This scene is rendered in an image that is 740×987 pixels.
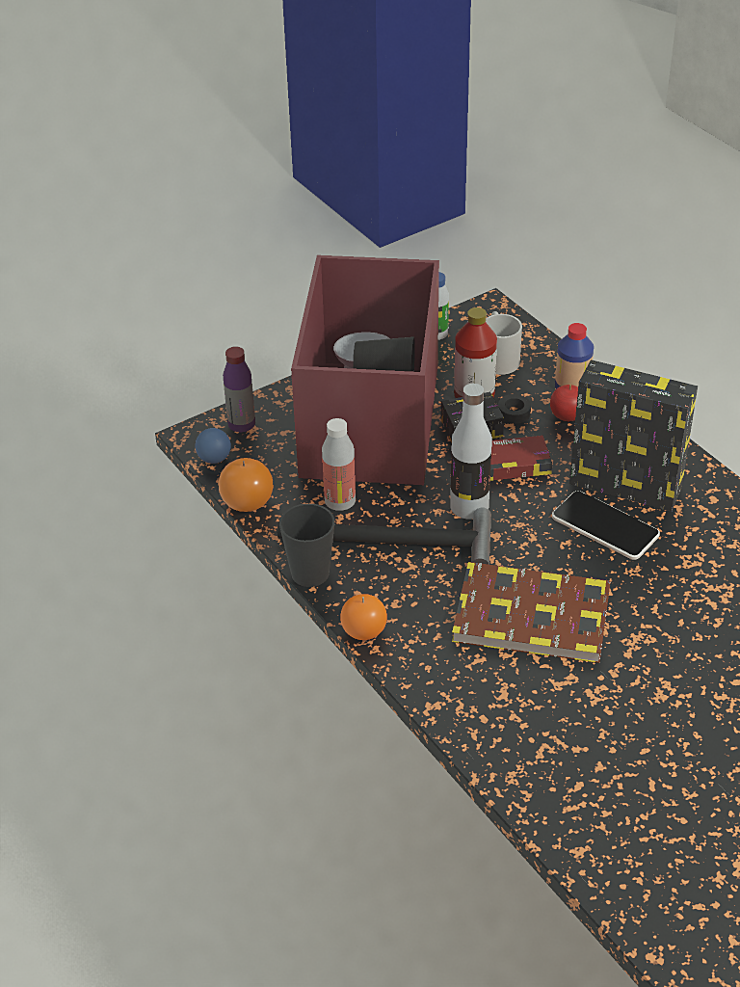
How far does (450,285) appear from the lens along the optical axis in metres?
3.962

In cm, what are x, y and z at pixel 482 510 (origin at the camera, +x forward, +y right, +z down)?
(238.0, 17.1, 2.6)

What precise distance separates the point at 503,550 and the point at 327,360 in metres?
0.535

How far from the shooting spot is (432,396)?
8.384ft

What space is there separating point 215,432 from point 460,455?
1.352 feet

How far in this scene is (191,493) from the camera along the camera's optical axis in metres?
3.410

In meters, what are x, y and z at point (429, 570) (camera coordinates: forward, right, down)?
(2.326, 0.088, 0.114)

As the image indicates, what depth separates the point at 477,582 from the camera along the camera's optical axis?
227.7 cm

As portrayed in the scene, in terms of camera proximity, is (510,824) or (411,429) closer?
(510,824)

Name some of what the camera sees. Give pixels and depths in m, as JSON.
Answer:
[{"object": "book", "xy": [532, 612], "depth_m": 2.232}]

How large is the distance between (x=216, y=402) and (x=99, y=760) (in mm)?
1044

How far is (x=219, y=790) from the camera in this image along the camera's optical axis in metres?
2.824

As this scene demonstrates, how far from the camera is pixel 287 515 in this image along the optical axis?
2274 millimetres

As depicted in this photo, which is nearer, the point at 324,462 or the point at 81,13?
the point at 324,462

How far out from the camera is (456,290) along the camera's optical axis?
3.946m

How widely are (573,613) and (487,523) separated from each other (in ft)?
0.705

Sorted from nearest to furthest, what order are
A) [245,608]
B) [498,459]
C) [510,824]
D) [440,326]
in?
[510,824]
[498,459]
[440,326]
[245,608]

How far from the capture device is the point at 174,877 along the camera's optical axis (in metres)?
2.692
